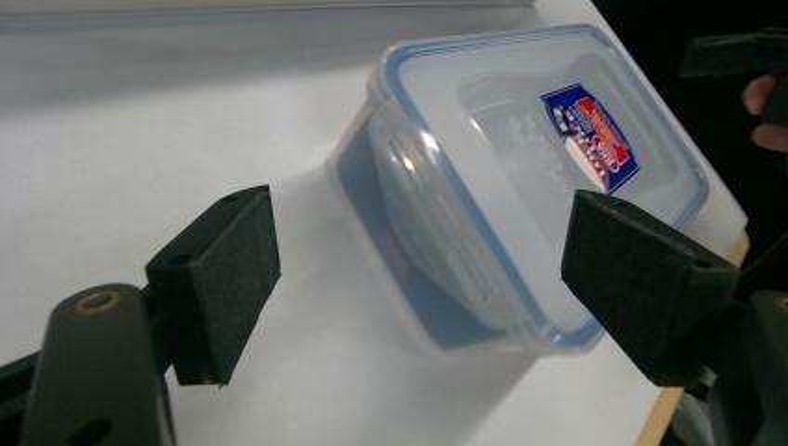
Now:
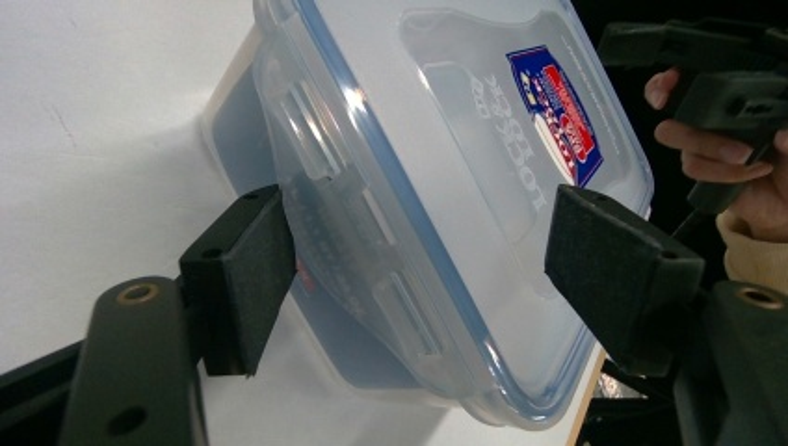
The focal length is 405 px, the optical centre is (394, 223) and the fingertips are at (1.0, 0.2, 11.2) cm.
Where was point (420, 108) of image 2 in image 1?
[474, 143]
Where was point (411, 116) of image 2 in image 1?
[469, 149]
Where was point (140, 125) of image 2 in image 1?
[292, 168]
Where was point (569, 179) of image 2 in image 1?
[600, 185]
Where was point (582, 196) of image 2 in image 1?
[602, 201]
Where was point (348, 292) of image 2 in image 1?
[433, 267]
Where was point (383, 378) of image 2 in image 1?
[462, 333]
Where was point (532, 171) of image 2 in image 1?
[563, 180]
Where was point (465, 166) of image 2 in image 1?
[507, 177]
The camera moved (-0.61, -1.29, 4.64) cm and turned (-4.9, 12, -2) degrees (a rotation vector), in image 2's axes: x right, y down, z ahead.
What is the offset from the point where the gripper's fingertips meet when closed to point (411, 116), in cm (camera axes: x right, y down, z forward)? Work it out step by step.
Match in image 1: (469, 149)
Lens distortion: small
With the camera's turn undone = (469, 149) rotated by (4.9, -12, 2) degrees = (387, 115)
Disparity in x = 387 − 411 = -24 px
Pixels from centre = 387 − 394 = -7 px
Depth = (focal length × move right − pixels from centre × move ahead) / disparity = (405 × (-0.61) − (-7) × 4.64) / (-24) = (-247.05 − (-32.48)) / (-24) = -214.57 / (-24) = 8.9 cm
Right of the camera = (x − centre x) × depth / focal length = (411 − 394) × 8.9 / 405 = 0.4 cm
Down from the camera = (y − centre y) × depth / focal length = (116 − 223) × 8.9 / 405 = -2.4 cm
Offset = (right, down, depth) − fingertips = (0.4, -2.4, 8.9) − (1.0, 0.2, 11.2) = (-0.6, -2.6, -2.3) cm
Between the fingers? no
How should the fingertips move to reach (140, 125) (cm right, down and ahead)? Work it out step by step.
Match in image 1: (292, 168)
Lens distortion: small
With the camera's turn undone = (292, 168) rotated by (4.9, -12, 2) degrees = (196, 121)
Disparity in x = 196 − 140 = 56 px
Pixels from centre = 196 − 394 = -198 px
Depth = (focal length × move right − pixels from centre × move ahead) / disparity = (405 × (-0.61) − (-198) × 4.64) / 56 = (-247.05 − (-918.72)) / 56 = 671.67 / 56 = 12.0 cm
Right of the camera = (x − centre x) × depth / focal length = (140 − 394) × 12.0 / 405 = -7.5 cm
Down from the camera = (y − centre y) × depth / focal length = (125 − 223) × 12.0 / 405 = -2.9 cm
Offset = (right, down, depth) − fingertips = (-7.5, -2.9, 12.0) − (1.0, 0.2, 11.2) = (-8.5, -3.1, 0.8) cm
Between the fingers? no
